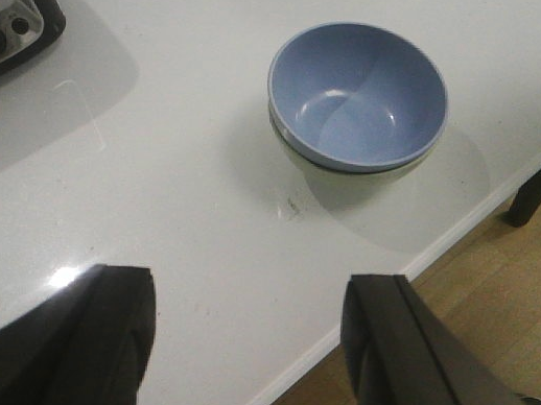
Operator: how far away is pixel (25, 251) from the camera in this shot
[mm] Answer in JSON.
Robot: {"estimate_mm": 400}
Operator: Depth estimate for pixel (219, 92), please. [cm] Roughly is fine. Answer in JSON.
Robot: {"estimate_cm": 47}
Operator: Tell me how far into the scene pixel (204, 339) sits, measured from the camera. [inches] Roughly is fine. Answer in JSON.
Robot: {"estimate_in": 14}
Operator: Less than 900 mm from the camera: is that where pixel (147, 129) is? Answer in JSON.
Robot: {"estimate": true}
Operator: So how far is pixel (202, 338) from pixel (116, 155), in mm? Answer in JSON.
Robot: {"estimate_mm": 181}
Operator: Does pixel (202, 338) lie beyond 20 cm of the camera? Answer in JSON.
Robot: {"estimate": true}
